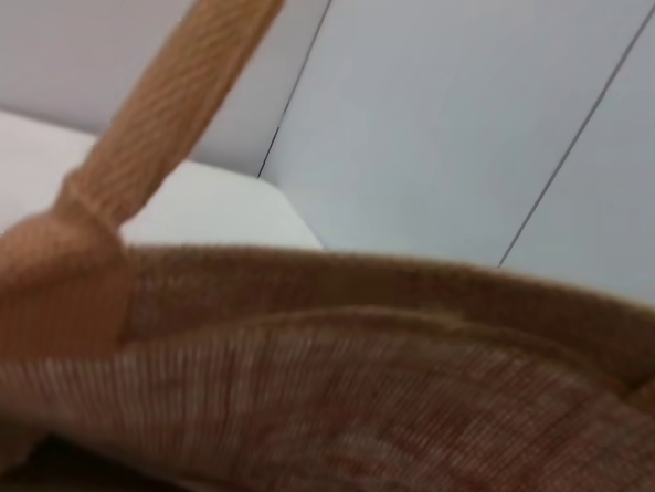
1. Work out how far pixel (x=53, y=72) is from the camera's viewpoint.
~714mm.
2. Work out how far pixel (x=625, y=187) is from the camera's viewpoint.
~428mm.
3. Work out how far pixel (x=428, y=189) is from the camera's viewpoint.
~603mm.
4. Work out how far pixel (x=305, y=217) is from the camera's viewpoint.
~793mm.
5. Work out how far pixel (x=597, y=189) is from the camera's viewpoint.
~446mm.
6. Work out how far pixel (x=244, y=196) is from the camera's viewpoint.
~794mm.
